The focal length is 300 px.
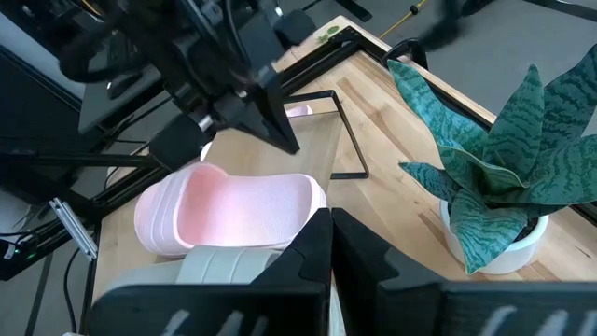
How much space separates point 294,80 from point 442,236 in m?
0.478

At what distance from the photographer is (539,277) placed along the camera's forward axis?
0.323 metres

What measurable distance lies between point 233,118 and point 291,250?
0.202 m

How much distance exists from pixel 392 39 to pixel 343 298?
94.03 inches

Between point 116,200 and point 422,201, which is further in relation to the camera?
point 116,200

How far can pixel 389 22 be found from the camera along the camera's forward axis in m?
2.294

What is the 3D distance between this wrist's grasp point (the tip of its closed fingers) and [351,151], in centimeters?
43.1

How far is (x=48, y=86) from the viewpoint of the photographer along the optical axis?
2694mm

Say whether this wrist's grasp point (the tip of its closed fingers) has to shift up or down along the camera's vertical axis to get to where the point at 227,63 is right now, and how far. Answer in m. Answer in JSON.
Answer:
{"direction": "up", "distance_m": 0.101}

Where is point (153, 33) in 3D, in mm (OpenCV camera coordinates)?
(-111, -99, 220)

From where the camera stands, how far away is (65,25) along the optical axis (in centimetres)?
296.5

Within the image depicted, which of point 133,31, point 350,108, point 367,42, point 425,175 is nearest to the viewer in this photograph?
point 133,31

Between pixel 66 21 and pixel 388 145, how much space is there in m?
3.773

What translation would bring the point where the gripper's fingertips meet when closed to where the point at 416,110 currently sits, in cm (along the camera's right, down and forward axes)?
(8.2, -6.7, 14.1)

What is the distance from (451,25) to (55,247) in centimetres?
233.2

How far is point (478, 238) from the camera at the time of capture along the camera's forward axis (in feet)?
0.641

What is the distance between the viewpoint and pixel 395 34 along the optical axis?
219.7 cm

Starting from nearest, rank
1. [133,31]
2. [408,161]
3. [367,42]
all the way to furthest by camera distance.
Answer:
1. [133,31]
2. [408,161]
3. [367,42]

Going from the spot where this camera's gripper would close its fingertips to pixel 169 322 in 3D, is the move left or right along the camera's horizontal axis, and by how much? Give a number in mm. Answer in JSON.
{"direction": "left", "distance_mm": 27}

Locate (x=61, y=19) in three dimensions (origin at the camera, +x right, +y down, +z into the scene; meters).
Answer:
(-2.379, -1.459, 2.925)

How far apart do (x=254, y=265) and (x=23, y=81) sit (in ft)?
10.860

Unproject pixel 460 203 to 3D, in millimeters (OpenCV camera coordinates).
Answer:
(127, 28, 246)

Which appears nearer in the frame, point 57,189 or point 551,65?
point 57,189

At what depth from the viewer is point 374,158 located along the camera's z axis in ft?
1.651

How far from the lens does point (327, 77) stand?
687 millimetres

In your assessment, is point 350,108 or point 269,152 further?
point 350,108

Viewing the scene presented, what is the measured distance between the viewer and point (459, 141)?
26.7cm
